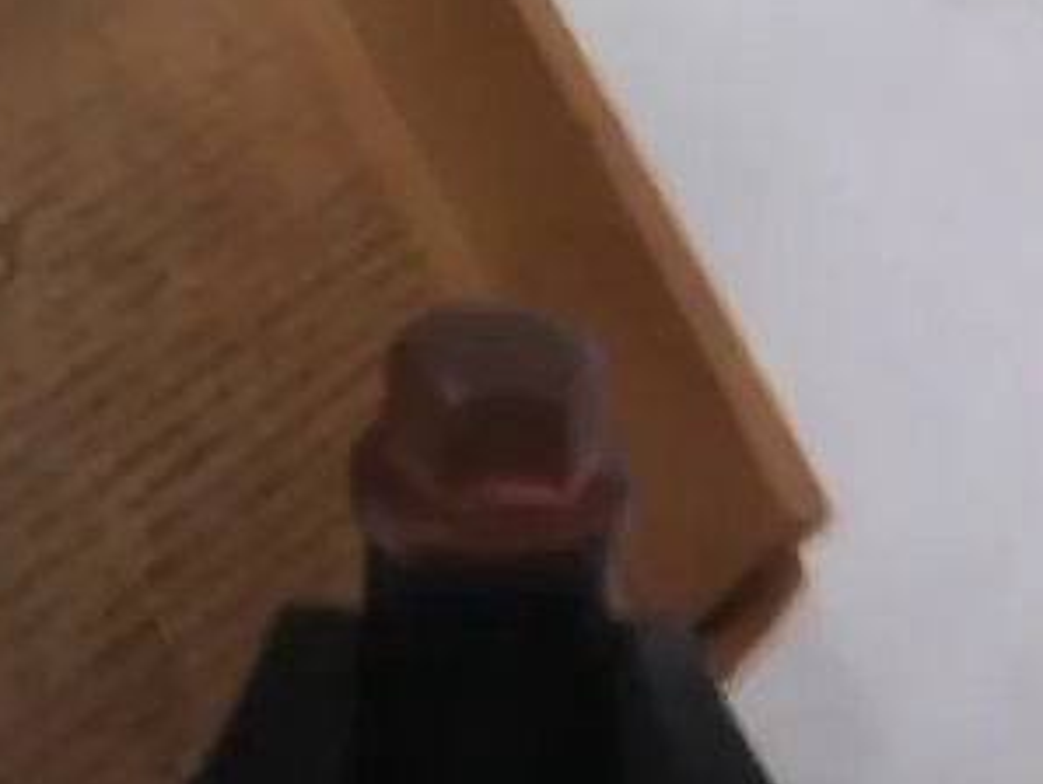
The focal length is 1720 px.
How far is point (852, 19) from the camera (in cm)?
25.2
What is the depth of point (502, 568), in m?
0.101
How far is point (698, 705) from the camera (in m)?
0.103
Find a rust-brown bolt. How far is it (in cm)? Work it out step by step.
Position in the image: (488, 449)
Edges: (487, 305), (493, 550)
Size in the image = √((493 − 487)² + (550 − 305)²) = 245 px
Physical size ≈ 1.5 cm
Distance from the camera = focal length × physical size / size in the image = 1720 × 1.5 / 245 = 10.5 cm
